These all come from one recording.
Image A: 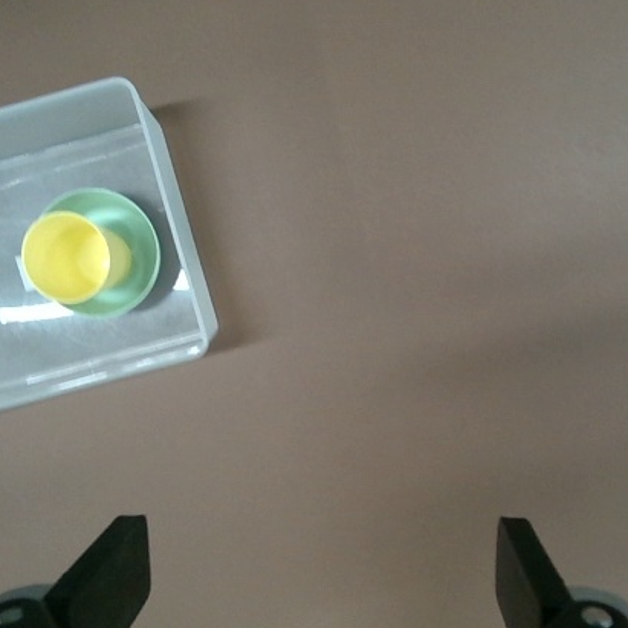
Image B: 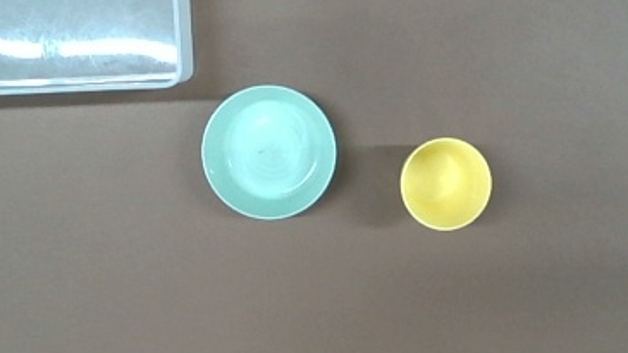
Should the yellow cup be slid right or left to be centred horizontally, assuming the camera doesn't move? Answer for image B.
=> Left.
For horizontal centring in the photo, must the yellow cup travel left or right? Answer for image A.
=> Right.
